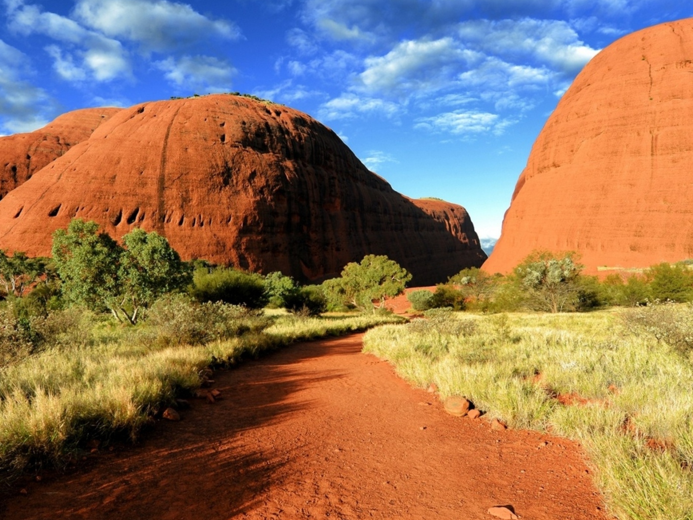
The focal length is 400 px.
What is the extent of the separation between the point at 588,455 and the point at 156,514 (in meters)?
4.23

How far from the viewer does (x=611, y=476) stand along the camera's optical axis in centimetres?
356

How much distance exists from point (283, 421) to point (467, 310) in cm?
2758

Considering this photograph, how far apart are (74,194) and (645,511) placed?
50391 mm

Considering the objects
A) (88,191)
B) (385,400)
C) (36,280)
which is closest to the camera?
(385,400)

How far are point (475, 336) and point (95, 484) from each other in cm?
1017

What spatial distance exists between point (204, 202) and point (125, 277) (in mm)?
30100

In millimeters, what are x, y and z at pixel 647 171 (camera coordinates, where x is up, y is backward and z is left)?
(8375, -40535, -27478)

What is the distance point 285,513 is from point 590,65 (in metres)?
59.8

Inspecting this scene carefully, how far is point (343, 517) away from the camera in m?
3.50

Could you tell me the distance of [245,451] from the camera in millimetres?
4816

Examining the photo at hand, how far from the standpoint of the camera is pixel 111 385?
5.89 metres

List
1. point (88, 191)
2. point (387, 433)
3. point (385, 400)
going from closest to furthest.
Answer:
point (387, 433) → point (385, 400) → point (88, 191)

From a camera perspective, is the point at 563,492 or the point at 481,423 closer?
the point at 563,492

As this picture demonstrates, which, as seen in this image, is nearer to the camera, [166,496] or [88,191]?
[166,496]

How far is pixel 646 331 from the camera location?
34.1 ft

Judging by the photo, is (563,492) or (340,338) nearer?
(563,492)

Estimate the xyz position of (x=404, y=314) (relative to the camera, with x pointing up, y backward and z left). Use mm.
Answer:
(-4185, -32290, -4278)

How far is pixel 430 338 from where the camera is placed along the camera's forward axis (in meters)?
11.7

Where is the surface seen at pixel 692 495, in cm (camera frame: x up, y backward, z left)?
(-160, -313, -232)

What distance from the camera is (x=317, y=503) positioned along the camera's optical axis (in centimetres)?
368

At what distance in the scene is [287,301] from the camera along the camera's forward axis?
3189 centimetres

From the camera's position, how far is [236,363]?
10.4 meters
